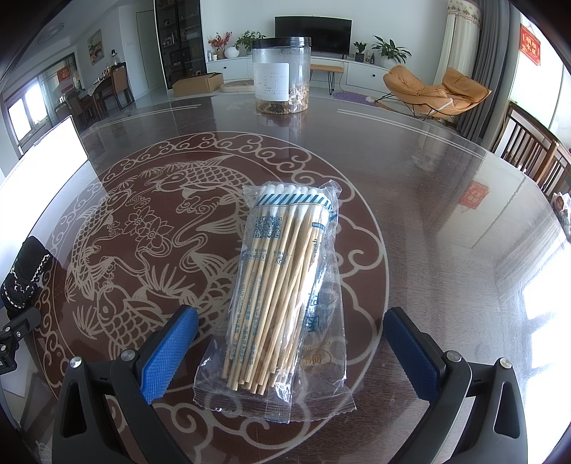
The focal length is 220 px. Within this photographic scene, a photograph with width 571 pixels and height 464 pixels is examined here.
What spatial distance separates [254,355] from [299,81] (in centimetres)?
32.0

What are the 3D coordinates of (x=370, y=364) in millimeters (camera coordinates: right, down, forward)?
(43, 63, 98)

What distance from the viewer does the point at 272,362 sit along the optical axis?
84mm

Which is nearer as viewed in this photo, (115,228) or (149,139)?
(115,228)

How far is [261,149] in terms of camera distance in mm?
216

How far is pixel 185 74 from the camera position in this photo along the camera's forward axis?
2.254m

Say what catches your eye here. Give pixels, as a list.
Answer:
- clear plastic jar [281,74]

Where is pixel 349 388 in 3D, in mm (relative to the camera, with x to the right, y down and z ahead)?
(31, 72, 91)

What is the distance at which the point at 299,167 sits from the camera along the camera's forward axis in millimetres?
195

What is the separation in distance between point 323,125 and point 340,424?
0.999 ft

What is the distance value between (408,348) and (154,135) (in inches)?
15.41

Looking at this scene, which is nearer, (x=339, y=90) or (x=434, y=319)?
(x=434, y=319)

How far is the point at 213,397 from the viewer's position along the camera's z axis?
0.087 metres

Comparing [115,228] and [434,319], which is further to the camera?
[115,228]

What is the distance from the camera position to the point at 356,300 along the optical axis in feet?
0.394

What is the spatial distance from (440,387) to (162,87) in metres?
5.026

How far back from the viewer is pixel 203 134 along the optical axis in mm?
249

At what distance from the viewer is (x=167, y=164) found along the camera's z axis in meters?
0.207
